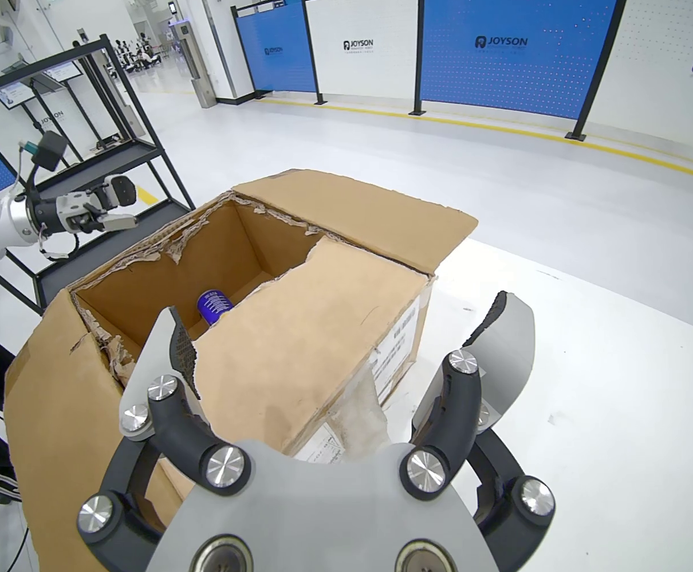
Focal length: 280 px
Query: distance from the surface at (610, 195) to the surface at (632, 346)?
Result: 186.1 cm.
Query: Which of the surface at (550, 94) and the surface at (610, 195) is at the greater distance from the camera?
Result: The surface at (550, 94).
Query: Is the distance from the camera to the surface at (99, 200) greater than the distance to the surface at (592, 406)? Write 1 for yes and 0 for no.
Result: 1
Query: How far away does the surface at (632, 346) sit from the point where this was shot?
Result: 33.6 cm.
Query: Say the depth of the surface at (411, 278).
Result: 23.3 cm.
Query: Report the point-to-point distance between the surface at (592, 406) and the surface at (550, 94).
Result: 274.4 cm.
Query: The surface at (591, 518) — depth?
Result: 23.4 cm.
